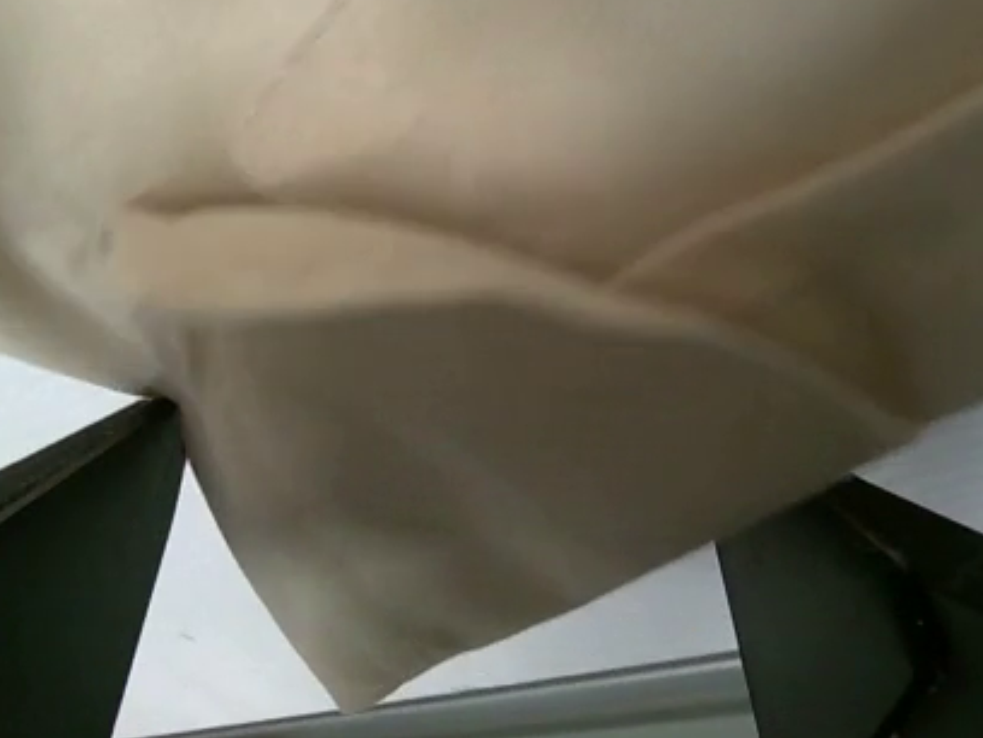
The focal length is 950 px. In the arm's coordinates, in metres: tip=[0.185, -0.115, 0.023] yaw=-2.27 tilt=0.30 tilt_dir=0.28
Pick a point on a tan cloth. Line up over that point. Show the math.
Tan cloth: at (567, 133)
Where the gripper would land: (459, 367)
Gap right in the image ~ 0.017 m
Gap up in the image ~ 0.054 m
Image right, in the arm's axes = (cos(yaw), sin(yaw)) = (cos(-2.27), sin(-2.27)) = (-0.644, -0.765)
Image up, in the arm's axes = (-sin(yaw), cos(yaw)) = (0.765, -0.644)
Move = gap right * image right + gap up * image up = 0.017 * (-0.644, -0.765) + 0.054 * (0.765, -0.644) = (0.030, -0.048) m
Target = tip + move = (0.185, -0.115) + (0.030, -0.048) = (0.215, -0.163) m
Distance to move = sqrt(0.030**2 + (-0.048)**2) = 0.057 m
Lined up already (within 0.02 m)? 0.057 >= 0.02, so no
